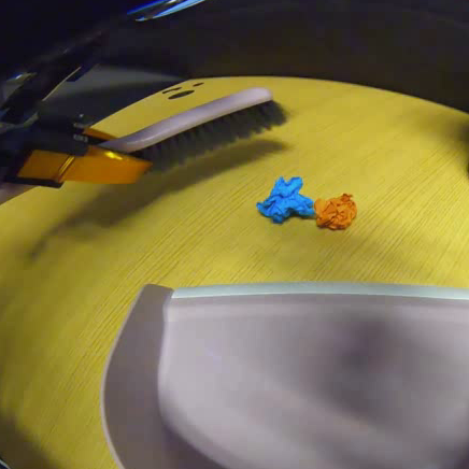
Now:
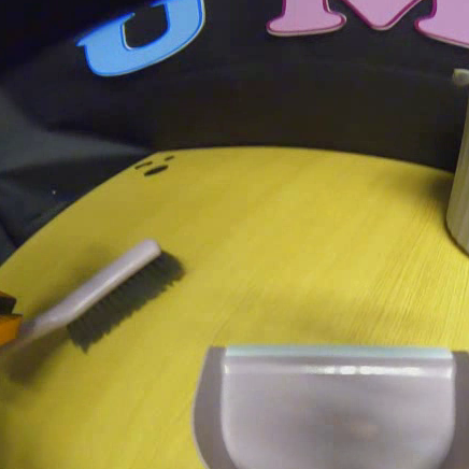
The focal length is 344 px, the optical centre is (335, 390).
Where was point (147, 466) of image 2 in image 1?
hidden
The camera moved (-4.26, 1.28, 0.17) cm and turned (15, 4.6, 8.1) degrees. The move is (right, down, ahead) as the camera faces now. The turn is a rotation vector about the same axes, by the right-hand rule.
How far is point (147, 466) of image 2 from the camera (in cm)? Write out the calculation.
In image 1: hidden, so can't triangulate
Estimated depth ≈ 21.5 cm
